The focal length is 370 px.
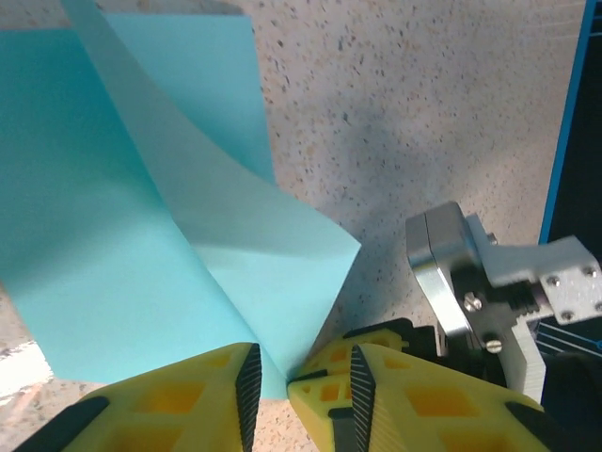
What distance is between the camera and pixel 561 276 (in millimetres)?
107

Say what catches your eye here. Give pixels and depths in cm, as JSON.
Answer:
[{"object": "paper", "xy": [140, 235], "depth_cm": 12.1}]

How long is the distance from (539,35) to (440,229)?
29.3 cm

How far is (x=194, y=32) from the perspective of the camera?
11.8 centimetres

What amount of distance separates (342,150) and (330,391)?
0.383 feet

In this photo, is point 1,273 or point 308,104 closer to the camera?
point 1,273

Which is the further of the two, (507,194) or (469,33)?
(507,194)

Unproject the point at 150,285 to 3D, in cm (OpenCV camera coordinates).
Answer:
(-5.3, 2.1, 12.8)

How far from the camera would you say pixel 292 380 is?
0.192 meters

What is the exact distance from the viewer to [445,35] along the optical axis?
8.61 inches

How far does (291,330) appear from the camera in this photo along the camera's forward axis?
17.9cm

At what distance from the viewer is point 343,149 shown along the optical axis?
7.09 inches

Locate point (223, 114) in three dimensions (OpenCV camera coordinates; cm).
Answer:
(-2.8, -4.0, 13.2)

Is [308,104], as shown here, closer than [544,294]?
No

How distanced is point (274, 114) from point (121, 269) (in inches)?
3.19

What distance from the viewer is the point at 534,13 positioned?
0.303 meters

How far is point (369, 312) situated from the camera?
0.761 feet

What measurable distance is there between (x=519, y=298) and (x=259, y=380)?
85mm
